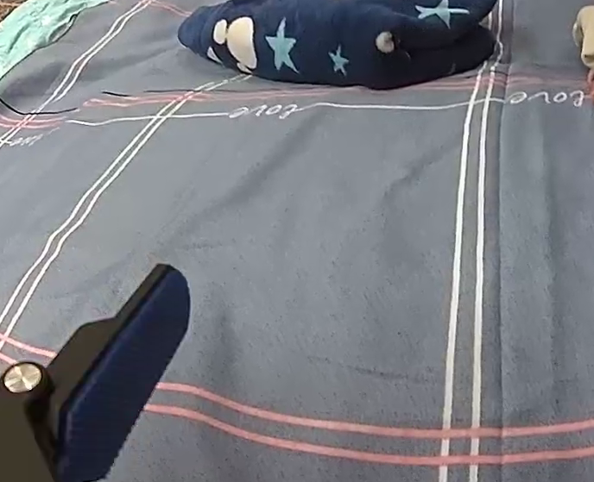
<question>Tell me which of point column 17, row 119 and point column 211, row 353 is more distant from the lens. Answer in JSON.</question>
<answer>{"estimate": "point column 17, row 119"}</answer>
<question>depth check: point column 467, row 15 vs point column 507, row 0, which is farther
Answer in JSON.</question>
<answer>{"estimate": "point column 507, row 0"}</answer>
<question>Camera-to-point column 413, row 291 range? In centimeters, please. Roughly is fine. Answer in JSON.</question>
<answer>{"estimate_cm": 28}</answer>
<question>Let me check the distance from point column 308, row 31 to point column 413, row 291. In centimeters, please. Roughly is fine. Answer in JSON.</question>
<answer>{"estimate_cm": 34}</answer>
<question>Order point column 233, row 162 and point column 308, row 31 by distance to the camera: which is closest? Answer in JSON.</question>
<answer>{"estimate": "point column 233, row 162"}</answer>
